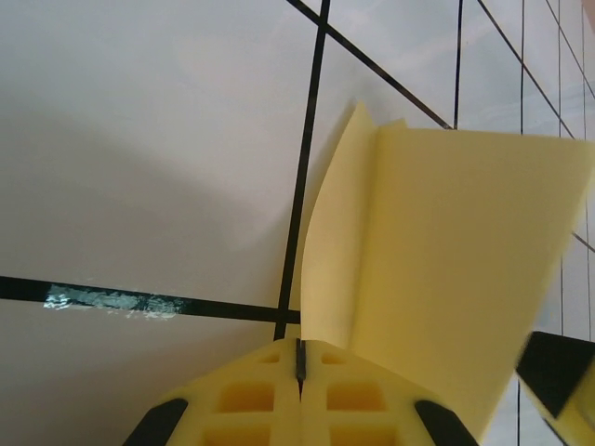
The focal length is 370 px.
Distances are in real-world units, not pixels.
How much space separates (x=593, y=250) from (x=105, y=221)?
1.603 feet

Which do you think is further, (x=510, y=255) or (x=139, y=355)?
(x=510, y=255)

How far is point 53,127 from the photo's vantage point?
73 millimetres

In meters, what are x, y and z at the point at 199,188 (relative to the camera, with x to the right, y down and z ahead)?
(-0.024, -0.009, 0.093)

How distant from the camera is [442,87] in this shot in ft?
0.606

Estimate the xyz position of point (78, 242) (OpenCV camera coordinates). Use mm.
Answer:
(-45, 3, 75)

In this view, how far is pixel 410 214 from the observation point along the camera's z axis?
128 mm

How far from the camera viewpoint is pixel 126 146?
0.270ft

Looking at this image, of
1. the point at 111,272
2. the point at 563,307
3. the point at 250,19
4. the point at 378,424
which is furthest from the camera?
the point at 563,307

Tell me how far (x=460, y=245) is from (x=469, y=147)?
0.032 meters

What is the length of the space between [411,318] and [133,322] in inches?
3.44

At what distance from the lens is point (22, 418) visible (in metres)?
0.067

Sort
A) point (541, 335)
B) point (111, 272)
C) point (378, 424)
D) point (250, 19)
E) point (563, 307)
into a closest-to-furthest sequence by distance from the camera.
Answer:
point (378, 424)
point (111, 272)
point (250, 19)
point (541, 335)
point (563, 307)

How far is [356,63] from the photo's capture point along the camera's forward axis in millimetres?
140

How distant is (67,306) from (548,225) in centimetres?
13.1

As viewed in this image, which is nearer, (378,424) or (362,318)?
(378,424)

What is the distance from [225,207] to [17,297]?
0.048 meters

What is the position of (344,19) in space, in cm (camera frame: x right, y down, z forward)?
(1.8, -7.7, 13.6)

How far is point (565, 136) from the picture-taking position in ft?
1.135

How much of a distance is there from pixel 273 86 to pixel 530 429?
0.268 metres

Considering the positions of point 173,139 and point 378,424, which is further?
point 173,139

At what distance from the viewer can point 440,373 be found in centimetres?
12.1

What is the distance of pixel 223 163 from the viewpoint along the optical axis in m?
0.099
